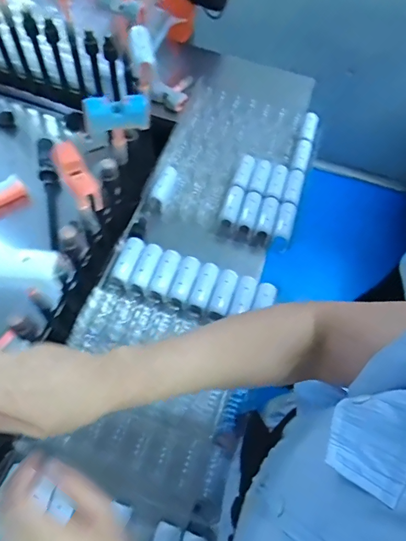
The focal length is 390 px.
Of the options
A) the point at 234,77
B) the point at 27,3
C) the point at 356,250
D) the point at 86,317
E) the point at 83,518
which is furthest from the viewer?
the point at 356,250

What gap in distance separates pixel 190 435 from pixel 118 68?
2.011ft

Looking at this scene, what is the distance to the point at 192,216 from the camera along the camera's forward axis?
701 millimetres

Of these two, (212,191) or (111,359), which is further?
(212,191)

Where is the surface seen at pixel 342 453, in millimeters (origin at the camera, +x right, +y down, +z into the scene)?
(87, 114, 245)

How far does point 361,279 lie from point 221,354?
1.739 metres

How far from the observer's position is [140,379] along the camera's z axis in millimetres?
333

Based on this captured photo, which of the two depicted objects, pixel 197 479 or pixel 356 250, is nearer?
pixel 197 479

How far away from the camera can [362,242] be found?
6.267ft

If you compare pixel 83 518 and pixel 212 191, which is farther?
pixel 212 191

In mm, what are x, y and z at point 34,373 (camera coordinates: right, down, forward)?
(-132, 80, 307)

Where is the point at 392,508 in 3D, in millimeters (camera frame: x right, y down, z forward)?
(104, 131, 216)

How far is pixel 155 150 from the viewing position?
0.710m

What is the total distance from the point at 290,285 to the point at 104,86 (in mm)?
1312

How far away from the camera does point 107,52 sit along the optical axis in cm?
67.2

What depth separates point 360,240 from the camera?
190.1 centimetres

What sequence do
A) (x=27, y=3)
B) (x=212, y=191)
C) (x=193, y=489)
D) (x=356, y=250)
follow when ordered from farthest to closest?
(x=356, y=250)
(x=27, y=3)
(x=212, y=191)
(x=193, y=489)

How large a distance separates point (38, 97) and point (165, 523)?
0.804m

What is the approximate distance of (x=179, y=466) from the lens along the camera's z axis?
1.623 ft

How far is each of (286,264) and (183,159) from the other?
110.8 centimetres

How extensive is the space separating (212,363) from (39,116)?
2.404ft

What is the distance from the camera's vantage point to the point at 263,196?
0.695 meters

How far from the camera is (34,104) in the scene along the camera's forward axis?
32.67 inches
